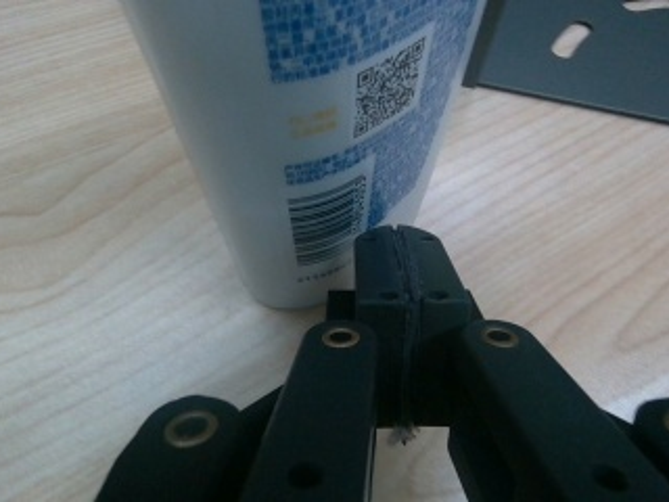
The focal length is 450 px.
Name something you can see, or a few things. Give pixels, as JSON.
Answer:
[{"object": "bottle", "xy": [316, 126]}]

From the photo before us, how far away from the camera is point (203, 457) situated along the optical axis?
0.054 meters

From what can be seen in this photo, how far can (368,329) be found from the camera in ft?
0.241

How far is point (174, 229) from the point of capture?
0.133m

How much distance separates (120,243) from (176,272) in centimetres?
2.0

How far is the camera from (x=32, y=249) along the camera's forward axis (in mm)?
131

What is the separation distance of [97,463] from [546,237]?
5.13 inches

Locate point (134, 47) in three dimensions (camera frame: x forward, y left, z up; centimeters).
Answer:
(16.9, 7.4, 7.6)

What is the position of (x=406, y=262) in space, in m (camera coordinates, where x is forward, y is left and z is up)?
(0.088, -0.014, -0.002)

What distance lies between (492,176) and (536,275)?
0.114 feet

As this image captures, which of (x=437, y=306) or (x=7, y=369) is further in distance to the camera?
(x=7, y=369)

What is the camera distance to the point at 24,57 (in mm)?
166

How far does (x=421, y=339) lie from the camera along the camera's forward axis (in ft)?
0.255

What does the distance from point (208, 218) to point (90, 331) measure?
1.69 inches

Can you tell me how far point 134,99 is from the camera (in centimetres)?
15.7

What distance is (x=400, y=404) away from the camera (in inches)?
3.21

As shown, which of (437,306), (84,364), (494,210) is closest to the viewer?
(437,306)

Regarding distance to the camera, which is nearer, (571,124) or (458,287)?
(458,287)
